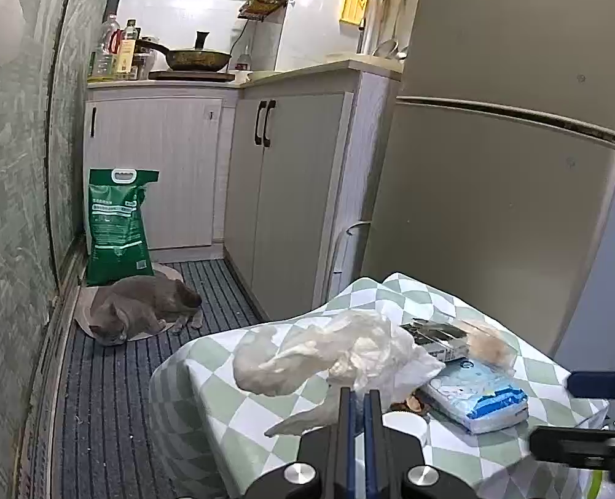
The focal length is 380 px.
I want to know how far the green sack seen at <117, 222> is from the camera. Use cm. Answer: 124.3 cm.
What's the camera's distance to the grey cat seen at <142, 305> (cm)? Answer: 102.3 cm.
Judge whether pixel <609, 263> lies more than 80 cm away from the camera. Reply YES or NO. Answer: NO.
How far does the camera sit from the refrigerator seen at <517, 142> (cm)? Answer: 38.8 cm.
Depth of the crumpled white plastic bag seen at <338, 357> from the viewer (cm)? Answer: 12.9 cm.
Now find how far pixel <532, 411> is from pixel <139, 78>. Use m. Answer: 1.559 m.
